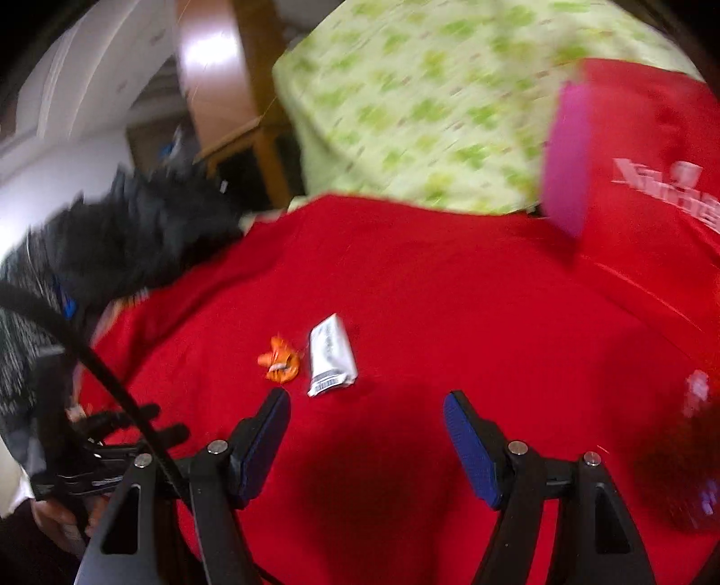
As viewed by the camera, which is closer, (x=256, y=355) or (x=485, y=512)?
(x=485, y=512)

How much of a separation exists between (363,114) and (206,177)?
68.7cm

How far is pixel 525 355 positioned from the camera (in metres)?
0.249

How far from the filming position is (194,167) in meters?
0.870

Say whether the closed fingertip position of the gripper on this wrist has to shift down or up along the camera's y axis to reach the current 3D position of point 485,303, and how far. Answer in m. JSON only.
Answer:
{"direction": "up", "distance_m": 0.053}

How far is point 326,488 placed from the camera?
18.7 centimetres

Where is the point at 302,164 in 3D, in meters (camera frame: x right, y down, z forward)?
(-0.264, -0.647, 1.022)

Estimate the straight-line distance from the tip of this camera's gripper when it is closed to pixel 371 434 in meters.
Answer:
0.114

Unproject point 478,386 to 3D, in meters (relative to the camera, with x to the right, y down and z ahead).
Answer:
(0.105, 0.064, 0.236)

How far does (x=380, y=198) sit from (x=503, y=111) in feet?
1.781

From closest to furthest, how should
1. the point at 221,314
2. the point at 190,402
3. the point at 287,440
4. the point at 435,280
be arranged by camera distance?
the point at 287,440 → the point at 190,402 → the point at 435,280 → the point at 221,314

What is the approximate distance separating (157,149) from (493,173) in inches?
180.18

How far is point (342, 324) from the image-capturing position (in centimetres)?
36.9

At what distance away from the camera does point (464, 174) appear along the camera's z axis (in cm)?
73.3

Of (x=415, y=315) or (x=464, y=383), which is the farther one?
(x=415, y=315)

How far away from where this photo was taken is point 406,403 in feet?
0.793

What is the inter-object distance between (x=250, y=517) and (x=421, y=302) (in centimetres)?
32.0

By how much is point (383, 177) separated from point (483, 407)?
78.5 cm

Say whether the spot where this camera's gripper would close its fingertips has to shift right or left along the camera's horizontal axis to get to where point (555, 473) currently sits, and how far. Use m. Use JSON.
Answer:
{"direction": "right", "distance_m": 0.062}

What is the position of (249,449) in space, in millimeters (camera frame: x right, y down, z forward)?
(-37, 42, 75)

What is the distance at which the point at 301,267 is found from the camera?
0.574m

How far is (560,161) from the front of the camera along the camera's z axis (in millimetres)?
389

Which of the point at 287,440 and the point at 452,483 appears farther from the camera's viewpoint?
the point at 287,440

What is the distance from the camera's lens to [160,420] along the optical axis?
28.4 centimetres

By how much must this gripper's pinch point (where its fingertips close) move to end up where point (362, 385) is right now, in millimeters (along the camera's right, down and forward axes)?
(-3, 33, 143)

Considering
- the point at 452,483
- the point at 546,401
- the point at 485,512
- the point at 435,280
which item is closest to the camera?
the point at 485,512

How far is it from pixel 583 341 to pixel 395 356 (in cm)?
22.0
